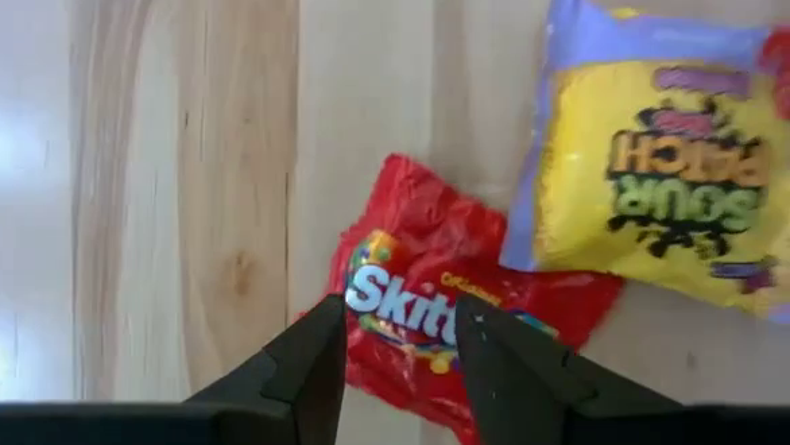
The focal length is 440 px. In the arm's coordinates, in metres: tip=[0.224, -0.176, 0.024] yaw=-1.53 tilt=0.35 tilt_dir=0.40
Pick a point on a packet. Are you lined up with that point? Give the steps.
Packet: pixel (650, 204)
Spot straight below the gripper: (405, 299)
Gap right in the image ≈ 0.060 m
Gap up in the image ≈ 0.027 m
Image right, in the arm's axes = (cos(yaw), sin(yaw)) = (cos(-1.53), sin(-1.53)) = (0.041, -0.999)
Image up, in the arm's axes = (-sin(yaw), cos(yaw)) = (0.999, 0.041)
Move = gap right × image right + gap up × image up = 0.060 × (0.041, -0.999) + 0.027 × (0.999, 0.041) = (0.029, -0.059) m
Target = tip + move = (0.224, -0.176) + (0.029, -0.059) = (0.253, -0.235) m
Length of the move = √(0.029² + (-0.059)²) = 0.066 m
Lined up (within 0.02 m)? 0.066 ≥ 0.02, so no
